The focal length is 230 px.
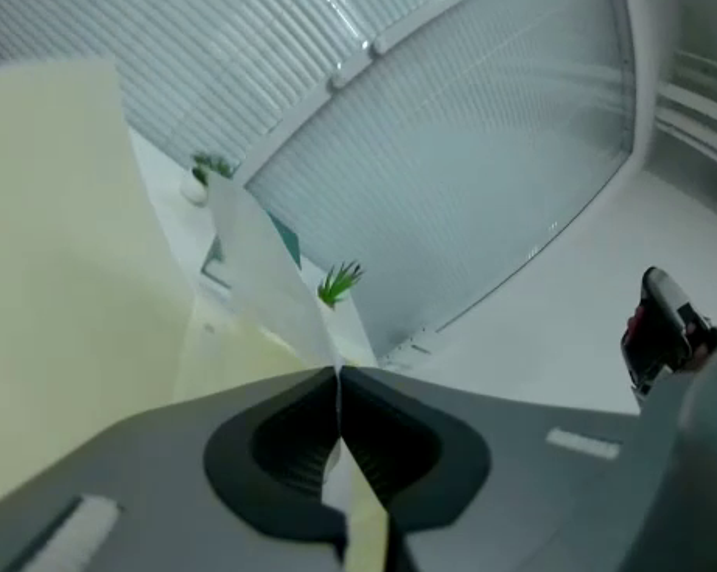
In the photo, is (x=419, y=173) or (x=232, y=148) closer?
(x=232, y=148)

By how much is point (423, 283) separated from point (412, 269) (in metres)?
0.113

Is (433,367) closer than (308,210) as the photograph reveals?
No

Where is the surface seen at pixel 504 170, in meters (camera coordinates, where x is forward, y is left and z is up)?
(0.630, -0.474, 0.358)

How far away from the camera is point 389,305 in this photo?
0.935m

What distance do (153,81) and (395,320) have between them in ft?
3.613

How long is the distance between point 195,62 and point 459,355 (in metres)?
1.460

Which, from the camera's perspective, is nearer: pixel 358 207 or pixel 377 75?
pixel 377 75

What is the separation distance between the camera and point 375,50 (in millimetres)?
334

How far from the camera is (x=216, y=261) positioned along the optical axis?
296 mm

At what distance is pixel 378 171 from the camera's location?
0.537 metres

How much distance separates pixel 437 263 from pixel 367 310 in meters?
0.318

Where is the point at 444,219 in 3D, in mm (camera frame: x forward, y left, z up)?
(706, -275, 206)

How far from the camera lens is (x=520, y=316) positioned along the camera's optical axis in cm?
106.7

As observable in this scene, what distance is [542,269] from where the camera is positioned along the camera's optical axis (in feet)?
3.493

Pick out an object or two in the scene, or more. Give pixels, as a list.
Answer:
- sheet [263,269]

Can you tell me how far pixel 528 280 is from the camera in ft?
3.581

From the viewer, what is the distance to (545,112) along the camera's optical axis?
0.510 metres
